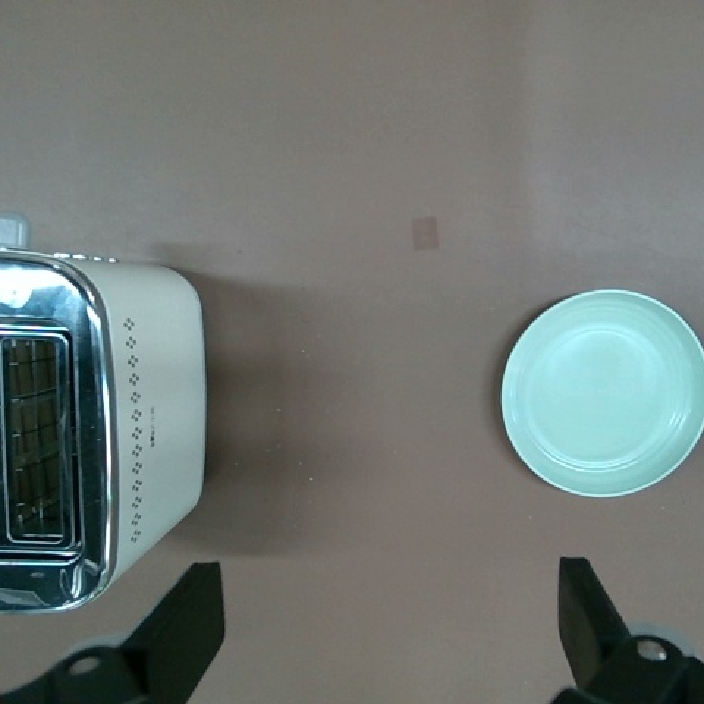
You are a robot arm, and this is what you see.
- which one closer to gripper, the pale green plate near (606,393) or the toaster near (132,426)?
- The toaster.
